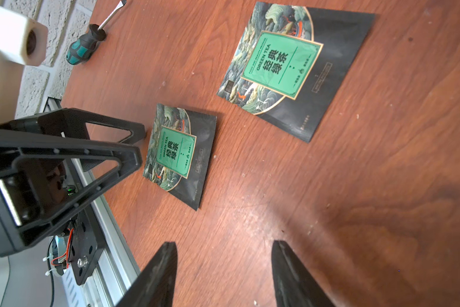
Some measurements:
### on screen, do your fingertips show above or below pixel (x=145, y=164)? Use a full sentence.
In the image, the fingertips are below pixel (x=145, y=164).

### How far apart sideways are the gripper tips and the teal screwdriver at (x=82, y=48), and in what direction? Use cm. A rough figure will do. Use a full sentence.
In the left-right direction, the teal screwdriver at (x=82, y=48) is displaced from the claw by 25 cm to the left.

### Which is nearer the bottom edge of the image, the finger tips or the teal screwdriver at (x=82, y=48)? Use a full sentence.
The finger tips are nearer the bottom of the image than the teal screwdriver at (x=82, y=48).

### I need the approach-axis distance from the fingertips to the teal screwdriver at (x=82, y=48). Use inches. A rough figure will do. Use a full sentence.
The teal screwdriver at (x=82, y=48) lies ahead of the gripper tips, along the gripper axis, by 12 in.

